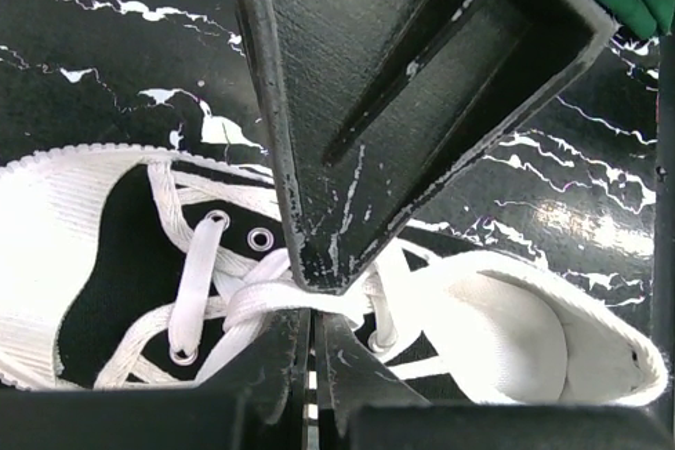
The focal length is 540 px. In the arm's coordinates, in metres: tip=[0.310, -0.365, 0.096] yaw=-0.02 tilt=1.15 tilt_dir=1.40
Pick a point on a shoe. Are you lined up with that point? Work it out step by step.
Shoe: pixel (95, 267)
Spot straight below the gripper: (317, 308)
Gap right in the picture ~ -0.061 m
Gap up in the picture ~ 0.015 m
Picture right, in the arm's axes = (cos(yaw), sin(yaw)) = (cos(-0.02), sin(-0.02)) = (1.000, -0.020)
Picture up, in the arm's axes = (-sin(yaw), cos(yaw)) = (0.020, 1.000)
Move = gap right * picture right + gap up * picture up = -0.061 * (1.000, -0.020) + 0.015 * (0.020, 1.000) = (-0.061, 0.016) m
Target = tip + move = (0.310, -0.365) + (-0.061, 0.016) = (0.249, -0.349) m
Length of the move = sqrt((-0.061)**2 + 0.016**2) = 0.063 m
Lined up (within 0.02 m)? 0.063 >= 0.02, so no
